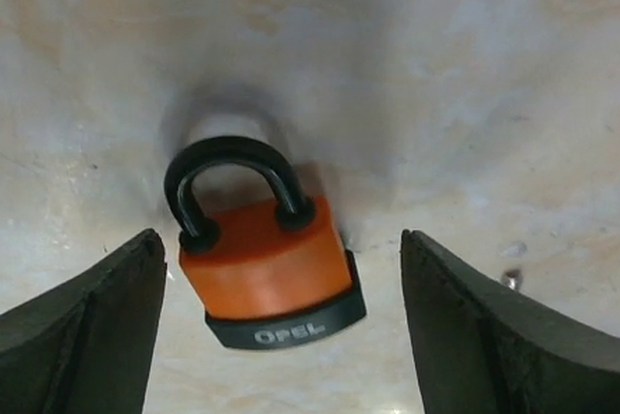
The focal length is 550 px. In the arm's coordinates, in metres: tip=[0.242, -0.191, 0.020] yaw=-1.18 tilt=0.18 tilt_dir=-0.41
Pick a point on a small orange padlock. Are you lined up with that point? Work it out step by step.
Small orange padlock: pixel (268, 265)
Going straight down, the gripper lands at: (283, 245)
Offset right in the image ≈ -0.006 m
Offset up in the image ≈ 0.005 m (measured parallel to the ground, though from here the point appears below the landing spot)
Image right, in the arm's axes = (cos(yaw), sin(yaw)) = (cos(-1.18), sin(-1.18)) = (0.381, -0.925)
Image up, in the arm's axes = (-sin(yaw), cos(yaw)) = (0.925, 0.381)
Move = offset right * image right + offset up * image up = -0.006 * (0.381, -0.925) + 0.005 * (0.925, 0.381) = (0.002, 0.007) m
New position = tip + move = (0.242, -0.191) + (0.002, 0.007) = (0.244, -0.184) m
Distance to move = sqrt(0.002^2 + 0.007^2) = 0.007 m
Lined up (within 0.02 m)? 0.007 < 0.02, so yes
